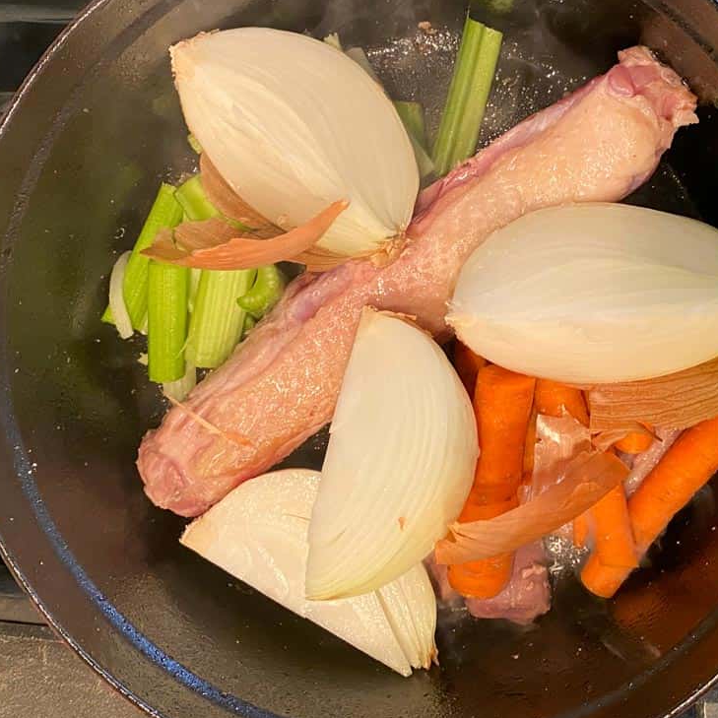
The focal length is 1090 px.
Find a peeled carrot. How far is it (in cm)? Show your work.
Pixel: (494, 472)
Edges: (479, 597), (509, 369)
Apparent size = sqrt((509 - 479)^2 + (597 - 369)^2) = 230 px
Actual size: about 6.6 cm
Depth = focal length * actual size / apparent size = 1090 * 6.6 / 230 = 31.3 cm
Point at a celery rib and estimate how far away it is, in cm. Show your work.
Pixel: (467, 96)
Edges: (445, 173), (486, 25)
Apparent size = sqrt((486 - 445)^2 + (173 - 25)^2) = 154 px
Actual size: about 4.8 cm
Depth = focal length * actual size / apparent size = 1090 * 4.8 / 154 = 34.0 cm
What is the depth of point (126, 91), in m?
0.32
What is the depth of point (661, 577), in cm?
33.5
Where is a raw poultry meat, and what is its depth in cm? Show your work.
Pixel: (411, 284)
Edges: (146, 487), (671, 71)
Apparent size = sqrt((671 - 146)^2 + (487 - 71)^2) = 670 px
Actual size: about 19.8 cm
Depth = focal length * actual size / apparent size = 1090 * 19.8 / 670 = 32.2 cm
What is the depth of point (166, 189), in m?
0.34
